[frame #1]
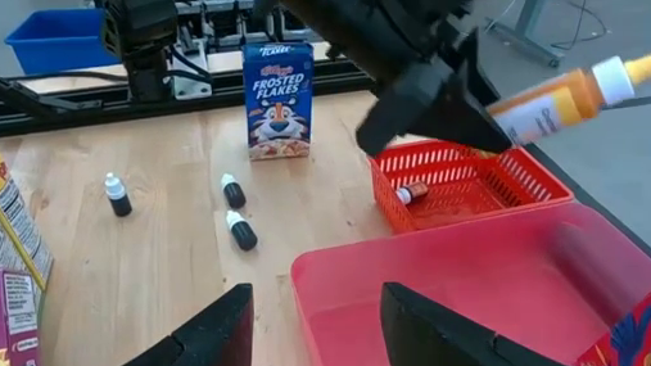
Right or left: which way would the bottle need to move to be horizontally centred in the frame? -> Left.
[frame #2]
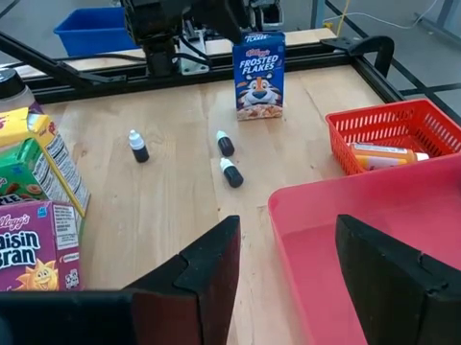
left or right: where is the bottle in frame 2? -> Left.
